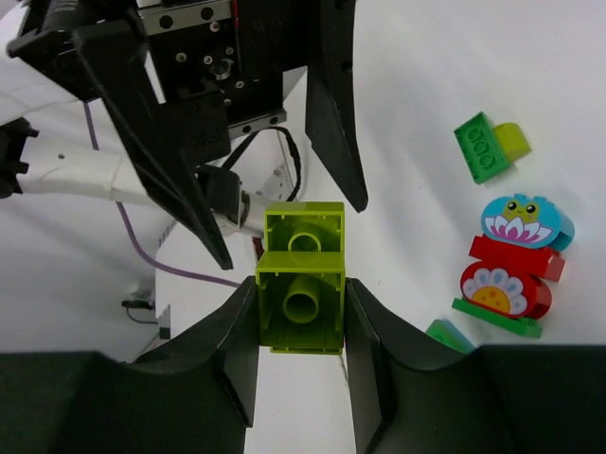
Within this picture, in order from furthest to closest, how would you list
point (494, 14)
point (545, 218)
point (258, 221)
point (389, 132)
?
point (258, 221) → point (389, 132) → point (494, 14) → point (545, 218)

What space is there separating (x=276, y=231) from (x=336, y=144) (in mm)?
92

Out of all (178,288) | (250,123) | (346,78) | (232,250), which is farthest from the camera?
(178,288)

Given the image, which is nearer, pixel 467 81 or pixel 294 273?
pixel 294 273

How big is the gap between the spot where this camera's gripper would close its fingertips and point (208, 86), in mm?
131

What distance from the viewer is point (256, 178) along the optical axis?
0.72 metres

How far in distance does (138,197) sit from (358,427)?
0.44m

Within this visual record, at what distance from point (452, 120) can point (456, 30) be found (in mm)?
115

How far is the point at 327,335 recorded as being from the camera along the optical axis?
13.7 centimetres

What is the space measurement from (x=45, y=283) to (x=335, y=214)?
135.9cm

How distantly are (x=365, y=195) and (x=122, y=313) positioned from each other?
146.9cm

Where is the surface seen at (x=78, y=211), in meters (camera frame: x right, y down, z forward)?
(-0.637, -0.056, 1.015)

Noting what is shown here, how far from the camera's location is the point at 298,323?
0.456 ft

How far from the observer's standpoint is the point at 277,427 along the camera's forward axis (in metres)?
0.51

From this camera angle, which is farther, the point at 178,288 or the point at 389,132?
the point at 178,288

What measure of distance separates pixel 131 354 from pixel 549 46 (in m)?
1.83

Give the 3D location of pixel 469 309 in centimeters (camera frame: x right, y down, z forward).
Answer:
(13.5, 6.6, 31.5)

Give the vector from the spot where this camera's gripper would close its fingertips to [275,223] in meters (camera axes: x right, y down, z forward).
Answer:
(-0.011, -0.025, 0.000)

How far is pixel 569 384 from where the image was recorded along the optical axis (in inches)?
1.26

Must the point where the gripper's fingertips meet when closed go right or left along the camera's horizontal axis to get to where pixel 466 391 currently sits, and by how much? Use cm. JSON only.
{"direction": "right", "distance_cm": 2.1}

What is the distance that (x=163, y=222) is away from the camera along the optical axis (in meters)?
1.10

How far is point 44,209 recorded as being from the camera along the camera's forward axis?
38.45 inches

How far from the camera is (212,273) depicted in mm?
790

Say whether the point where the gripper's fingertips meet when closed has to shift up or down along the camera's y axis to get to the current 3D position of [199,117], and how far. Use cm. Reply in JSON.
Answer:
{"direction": "up", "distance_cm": 8.7}

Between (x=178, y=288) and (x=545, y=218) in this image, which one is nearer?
(x=545, y=218)

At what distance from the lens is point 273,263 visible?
5.27 inches

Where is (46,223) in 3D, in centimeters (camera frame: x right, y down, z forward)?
(-72.4, -2.2, 101.5)
